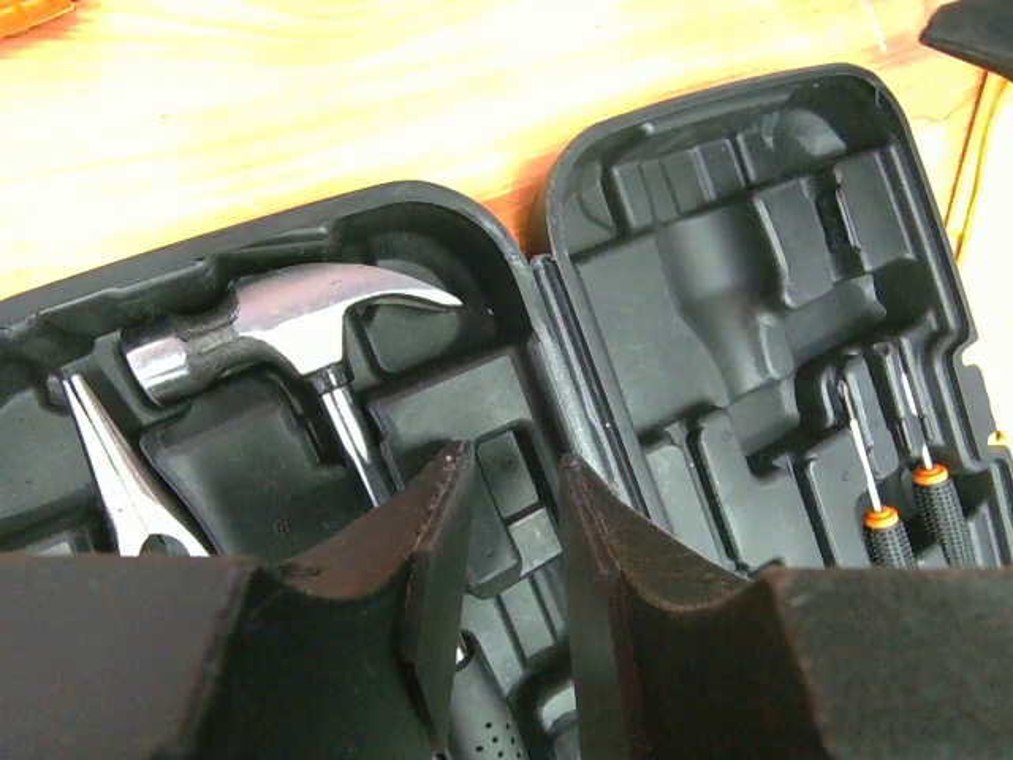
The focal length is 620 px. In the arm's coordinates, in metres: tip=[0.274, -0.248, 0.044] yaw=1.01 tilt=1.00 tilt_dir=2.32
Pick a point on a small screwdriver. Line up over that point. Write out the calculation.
Small screwdriver: pixel (888, 542)
Spot straight below the gripper: (498, 460)
Error right in the picture ≈ 0.143 m
Error up in the picture ≈ -0.028 m
Picture right, in the arm's axes = (cos(yaw), sin(yaw)) = (cos(1.01), sin(1.01)) = (0.532, 0.847)
Picture up, in the arm's axes = (-sin(yaw), cos(yaw)) = (-0.847, 0.532)
Move = error right · picture right + error up · picture up = 0.143 · (0.532, 0.847) + (-0.028) · (-0.847, 0.532) = (0.100, 0.106) m
Target = tip + move = (0.274, -0.248) + (0.100, 0.106) = (0.374, -0.142) m
Distance to move = √(0.100² + 0.106²) = 0.146 m
Lined up before moving (within 0.02 m)? 0.146 ≥ 0.02, so no
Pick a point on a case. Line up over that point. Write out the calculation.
Case: pixel (739, 241)
Spot straight below the gripper: (498, 460)
Error right in the picture ≈ 0.083 m
Error up in the picture ≈ 0.070 m
Picture right, in the arm's axes = (cos(yaw), sin(yaw)) = (cos(1.01), sin(1.01)) = (0.532, 0.847)
Picture up, in the arm's axes = (-sin(yaw), cos(yaw)) = (-0.847, 0.532)
Move = error right · picture right + error up · picture up = 0.083 · (0.532, 0.847) + 0.070 · (-0.847, 0.532) = (-0.015, 0.108) m
Target = tip + move = (0.274, -0.248) + (-0.015, 0.108) = (0.259, -0.140) m
Distance to move = √((-0.015)² + 0.108²) = 0.109 m
Lined up before moving (within 0.02 m)? 0.109 ≥ 0.02, so no
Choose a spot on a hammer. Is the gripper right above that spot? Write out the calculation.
Hammer: pixel (279, 317)
Spot straight below the gripper: (498, 460)
Error right in the picture ≈ -0.054 m
Error up in the picture ≈ 0.032 m
Picture right, in the arm's axes = (cos(yaw), sin(yaw)) = (cos(1.01), sin(1.01)) = (0.532, 0.847)
Picture up, in the arm's axes = (-sin(yaw), cos(yaw)) = (-0.847, 0.532)
Move = error right · picture right + error up · picture up = -0.054 · (0.532, 0.847) + 0.032 · (-0.847, 0.532) = (-0.056, -0.029) m
Target = tip + move = (0.274, -0.248) + (-0.056, -0.029) = (0.218, -0.277) m
Distance to move = √((-0.056)² + (-0.029)²) = 0.063 m
Lined up (within 0.02 m)? 0.063 ≥ 0.02, so no
